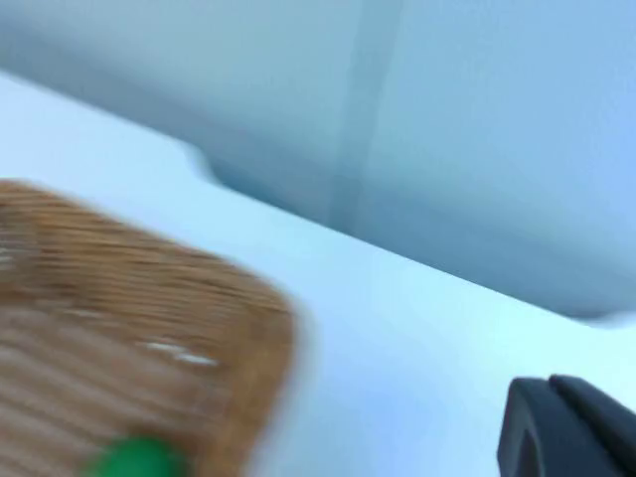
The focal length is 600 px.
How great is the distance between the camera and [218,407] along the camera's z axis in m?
0.393

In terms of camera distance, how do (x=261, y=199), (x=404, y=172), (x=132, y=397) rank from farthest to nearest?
(x=261, y=199) > (x=404, y=172) > (x=132, y=397)

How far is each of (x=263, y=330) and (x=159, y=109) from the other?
1.127 feet

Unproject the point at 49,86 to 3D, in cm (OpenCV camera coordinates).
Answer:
(-29.1, -18.4, 66.5)

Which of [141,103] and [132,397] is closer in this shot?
[132,397]

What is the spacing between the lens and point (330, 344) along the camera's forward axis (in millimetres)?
460

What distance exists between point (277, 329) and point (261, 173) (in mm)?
301

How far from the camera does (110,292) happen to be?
0.397 metres

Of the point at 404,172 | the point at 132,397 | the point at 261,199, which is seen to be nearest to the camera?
the point at 132,397

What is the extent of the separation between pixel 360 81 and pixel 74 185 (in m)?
0.264

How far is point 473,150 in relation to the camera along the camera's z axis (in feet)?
1.547

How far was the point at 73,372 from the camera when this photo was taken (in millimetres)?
411

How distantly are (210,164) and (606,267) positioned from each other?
0.391 meters

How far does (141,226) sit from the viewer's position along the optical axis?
51.3 cm

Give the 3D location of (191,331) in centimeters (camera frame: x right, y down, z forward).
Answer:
(-8.3, 5.0, 39.9)

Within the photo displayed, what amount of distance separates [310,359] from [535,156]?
0.737 ft

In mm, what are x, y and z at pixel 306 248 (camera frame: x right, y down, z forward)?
(-9, -6, 509)

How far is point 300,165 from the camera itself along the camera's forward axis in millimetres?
575

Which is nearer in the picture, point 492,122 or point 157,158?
point 492,122

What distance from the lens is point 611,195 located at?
0.449m

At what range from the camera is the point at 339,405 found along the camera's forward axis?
1.422 feet

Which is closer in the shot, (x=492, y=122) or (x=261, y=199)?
(x=492, y=122)

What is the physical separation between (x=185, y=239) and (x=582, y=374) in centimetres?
32.9
